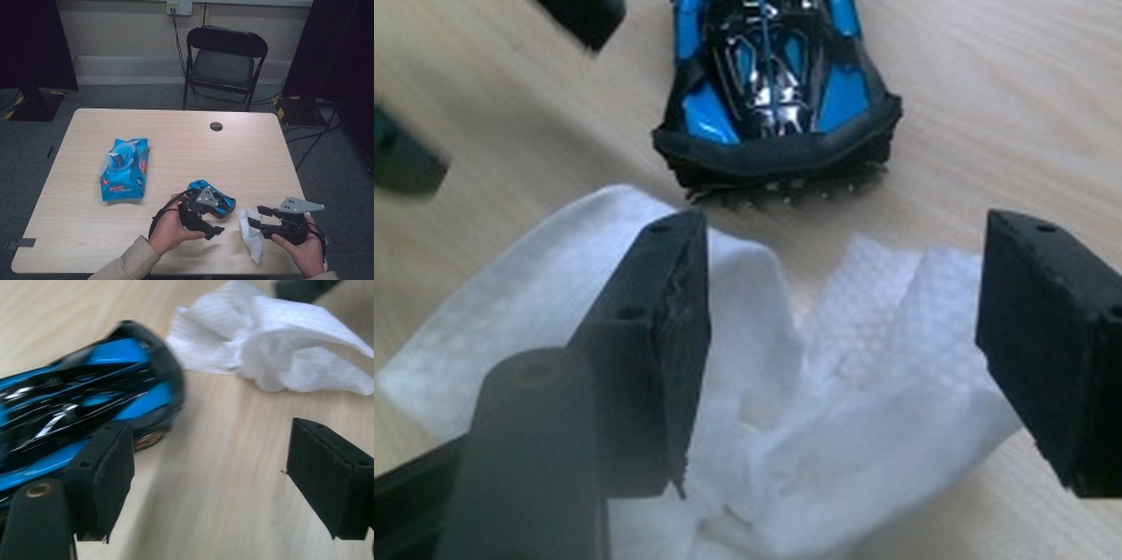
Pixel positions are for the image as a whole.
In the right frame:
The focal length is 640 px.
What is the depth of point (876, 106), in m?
0.170
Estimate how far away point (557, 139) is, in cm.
22.5
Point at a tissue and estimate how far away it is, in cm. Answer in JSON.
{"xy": [815, 441], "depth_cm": 13.7}
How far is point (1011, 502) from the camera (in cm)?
13.7
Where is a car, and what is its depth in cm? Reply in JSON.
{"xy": [776, 59], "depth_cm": 19.0}
